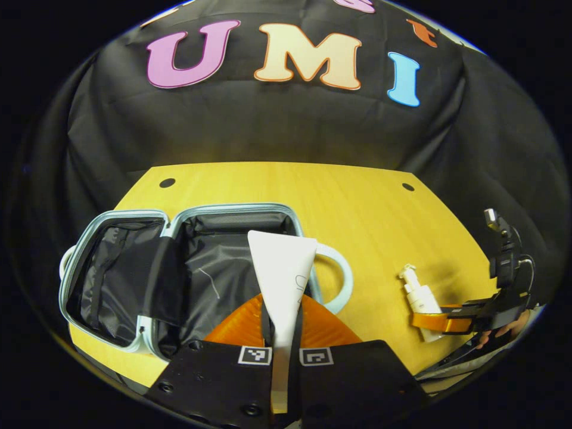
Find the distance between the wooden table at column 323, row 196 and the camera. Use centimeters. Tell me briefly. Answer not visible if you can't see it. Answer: 52.8 centimetres, roughly.
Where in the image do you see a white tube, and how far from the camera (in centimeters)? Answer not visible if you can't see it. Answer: column 283, row 268, 13.4 centimetres
